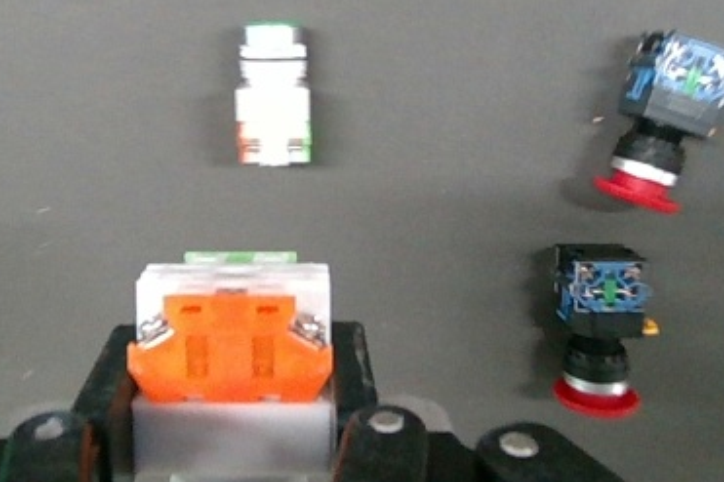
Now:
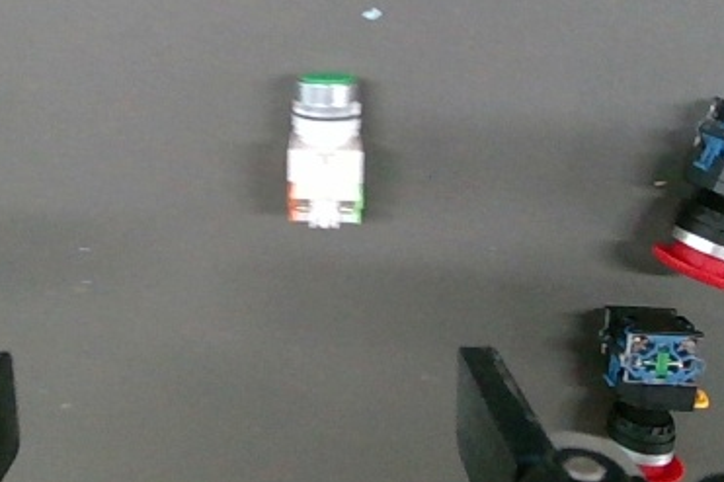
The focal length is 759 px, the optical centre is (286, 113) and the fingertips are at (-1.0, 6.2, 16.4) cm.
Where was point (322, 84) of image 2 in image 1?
[268, 26]
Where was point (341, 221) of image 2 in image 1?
[291, 159]
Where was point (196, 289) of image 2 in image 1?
[153, 243]
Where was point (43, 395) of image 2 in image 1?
[6, 365]
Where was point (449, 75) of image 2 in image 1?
[391, 21]
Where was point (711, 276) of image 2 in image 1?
[650, 199]
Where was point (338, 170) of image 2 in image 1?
[286, 107]
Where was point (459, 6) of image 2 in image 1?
out of view
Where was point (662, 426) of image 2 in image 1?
[614, 354]
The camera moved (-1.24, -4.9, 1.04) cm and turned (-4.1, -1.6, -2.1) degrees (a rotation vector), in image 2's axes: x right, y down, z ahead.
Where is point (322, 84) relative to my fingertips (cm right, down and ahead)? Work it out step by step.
In image 1: (268, 26)
Lens distortion: small
Without the rotation = (268, 26) rotated by (4.1, 1.6, 2.1) degrees = (293, -30)
Shift in y = -30 - 84 = -114 px
Pixels from centre = -30 - 113 = -143 px
Depth = (focal length * move down - pixels from centre * move ahead) / shift = (759 * (-4.9) - (-143) * 1.04) / (-114) = (-3719.1 - (-148.72)) / (-114) = -3570.38 / (-114) = 31.3 cm
Right of the camera = (x - centre x) * depth / focal length = (322 - 286) * 31.3 / 759 = 1.5 cm
Down from the camera = (y - centre y) * depth / focal length = (84 - 113) * 31.3 / 759 = -1.2 cm
From the fingertips = (right, down, depth) - fingertips = (1.5, -1.2, 31.3) - (-1.0, 6.2, 16.4) = (2.5, -7.4, 14.9) cm
Between the fingers? no
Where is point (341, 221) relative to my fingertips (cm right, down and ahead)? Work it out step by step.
In image 1: (291, 159)
Lens distortion: small
Without the rotation = (291, 159) rotated by (4.1, 1.6, 2.1) degrees = (311, 105)
Shift in y = 105 - 221 = -116 px
Pixels from centre = 105 - 113 = -8 px
Depth = (focal length * move down - pixels from centre * move ahead) / shift = (759 * (-4.9) - (-8) * 1.04) / (-116) = (-3719.1 - (-8.32)) / (-116) = -3710.78 / (-116) = 32.0 cm
Right of the camera = (x - centre x) * depth / focal length = (341 - 286) * 32.0 / 759 = 2.3 cm
Down from the camera = (y - centre y) * depth / focal length = (221 - 113) * 32.0 / 759 = 4.6 cm
From the fingertips = (right, down, depth) - fingertips = (2.3, 4.6, 32.0) - (-1.0, 6.2, 16.4) = (3.3, -1.6, 15.6) cm
Between the fingers? no
